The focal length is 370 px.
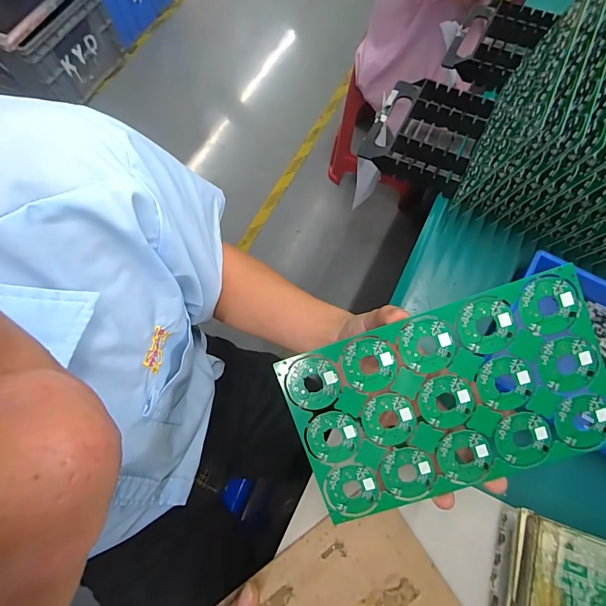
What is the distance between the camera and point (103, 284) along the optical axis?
24.2 cm

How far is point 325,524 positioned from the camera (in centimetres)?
32.4

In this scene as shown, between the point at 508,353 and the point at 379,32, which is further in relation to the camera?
the point at 379,32

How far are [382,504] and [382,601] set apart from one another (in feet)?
0.309

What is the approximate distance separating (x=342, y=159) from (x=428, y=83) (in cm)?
76.4

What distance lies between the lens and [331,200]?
1311 millimetres

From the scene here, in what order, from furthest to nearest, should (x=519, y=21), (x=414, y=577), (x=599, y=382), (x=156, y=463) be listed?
(x=519, y=21) → (x=156, y=463) → (x=414, y=577) → (x=599, y=382)

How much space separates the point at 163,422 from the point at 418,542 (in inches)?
9.98

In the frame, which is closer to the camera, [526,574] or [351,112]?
[526,574]

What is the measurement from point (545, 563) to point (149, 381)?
327 mm

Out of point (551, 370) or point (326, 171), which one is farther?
point (326, 171)

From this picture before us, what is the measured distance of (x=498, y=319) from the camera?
255 millimetres

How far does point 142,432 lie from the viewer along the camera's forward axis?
0.323 m

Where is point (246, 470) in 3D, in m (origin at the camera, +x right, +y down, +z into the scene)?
(-0.088, 0.262, 0.583)

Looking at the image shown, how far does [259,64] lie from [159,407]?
1794 millimetres

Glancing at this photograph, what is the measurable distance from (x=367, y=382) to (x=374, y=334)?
3.5 centimetres

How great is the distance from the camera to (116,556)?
1.676 ft

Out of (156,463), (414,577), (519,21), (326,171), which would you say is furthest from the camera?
(326,171)

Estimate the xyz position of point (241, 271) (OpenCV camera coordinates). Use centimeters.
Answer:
(-7.1, -3.7, 43.2)

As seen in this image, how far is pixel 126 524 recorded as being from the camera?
40.6cm

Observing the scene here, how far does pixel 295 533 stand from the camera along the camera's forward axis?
32.5 cm

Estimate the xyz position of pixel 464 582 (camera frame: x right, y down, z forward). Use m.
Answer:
(0.134, 0.231, 0.306)

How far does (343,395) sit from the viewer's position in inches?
10.72
